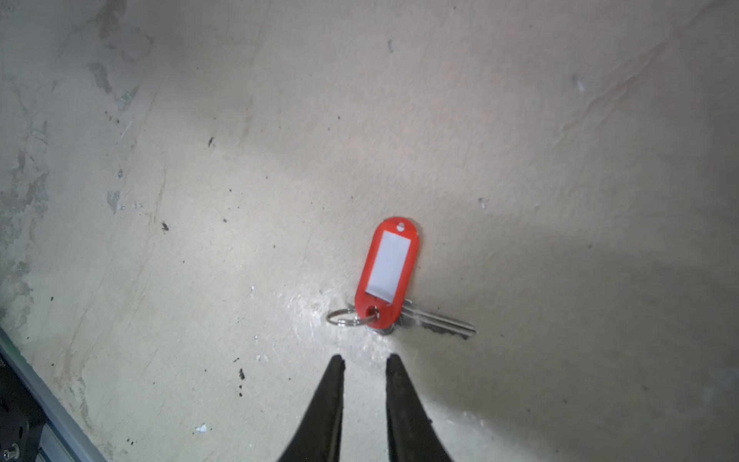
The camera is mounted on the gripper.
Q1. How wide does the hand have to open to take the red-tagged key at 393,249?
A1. 2.2 cm

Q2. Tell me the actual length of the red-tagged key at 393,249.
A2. 4.9 cm

